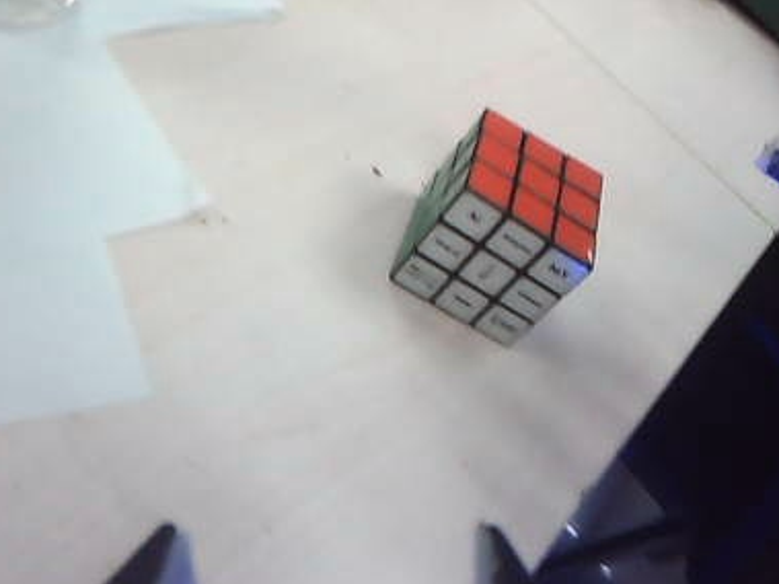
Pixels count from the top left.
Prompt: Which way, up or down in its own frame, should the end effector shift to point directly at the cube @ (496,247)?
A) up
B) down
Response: B

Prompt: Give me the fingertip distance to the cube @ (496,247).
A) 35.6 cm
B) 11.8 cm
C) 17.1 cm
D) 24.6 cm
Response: D

